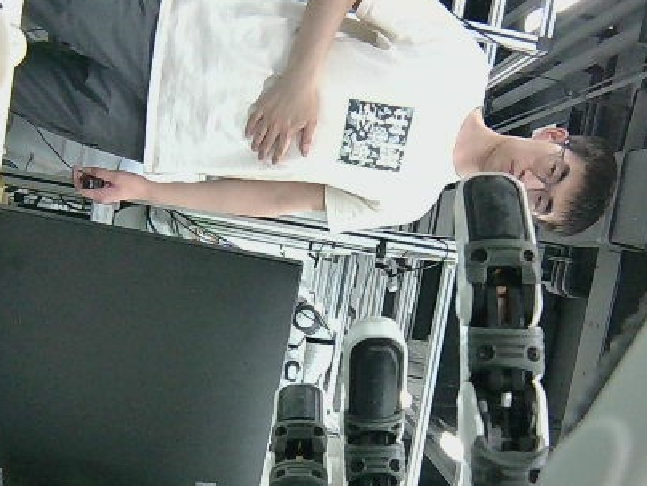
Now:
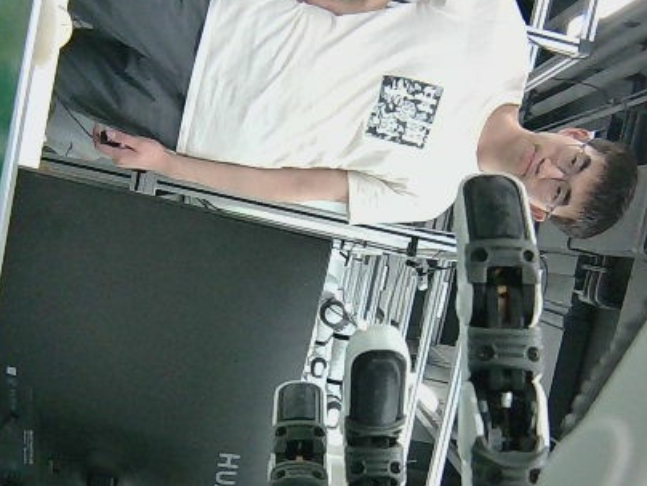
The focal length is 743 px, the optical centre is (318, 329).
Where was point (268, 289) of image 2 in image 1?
[238, 316]
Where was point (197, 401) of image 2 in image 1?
[171, 432]
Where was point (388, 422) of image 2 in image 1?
moved
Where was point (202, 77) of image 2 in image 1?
[162, 88]
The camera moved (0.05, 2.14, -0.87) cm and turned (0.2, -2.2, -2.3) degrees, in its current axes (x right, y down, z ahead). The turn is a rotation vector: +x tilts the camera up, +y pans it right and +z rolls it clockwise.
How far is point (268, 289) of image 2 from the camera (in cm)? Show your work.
In image 1: (238, 316)
Lens distortion: small
Corrected for the turn = (238, 316) rotated by (-0.2, 2.2, 2.3) degrees = (267, 316)
Shift in y = 316 - 289 = 27 px
Pixels from centre = 316 - 329 = -13 px
Depth = (focal length * move down - pixels from centre * move ahead) / shift = (743 * 2.14 - (-13) * (-0.87)) / 27 = (1590.02 - 11.31) / 27 = 1578.71 / 27 = 58.5 cm
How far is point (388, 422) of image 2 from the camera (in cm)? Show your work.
In image 1: it moved, so can't triangulate
Depth: about 22.8 cm
